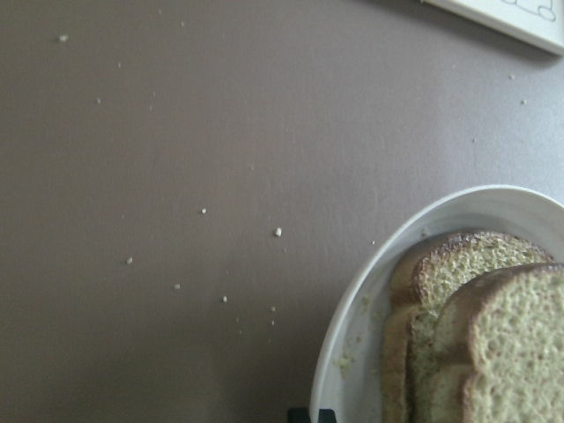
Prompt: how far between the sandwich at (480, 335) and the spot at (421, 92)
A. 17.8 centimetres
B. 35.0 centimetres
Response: A.

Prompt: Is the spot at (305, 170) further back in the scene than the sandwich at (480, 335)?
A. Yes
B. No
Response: A.

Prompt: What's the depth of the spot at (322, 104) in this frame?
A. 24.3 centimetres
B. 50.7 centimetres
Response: A.

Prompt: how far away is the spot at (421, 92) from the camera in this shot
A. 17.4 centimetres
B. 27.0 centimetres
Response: B.

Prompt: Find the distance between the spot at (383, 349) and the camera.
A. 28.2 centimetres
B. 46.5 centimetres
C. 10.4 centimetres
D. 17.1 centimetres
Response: D.

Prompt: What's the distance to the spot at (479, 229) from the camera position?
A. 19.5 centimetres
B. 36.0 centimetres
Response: A.

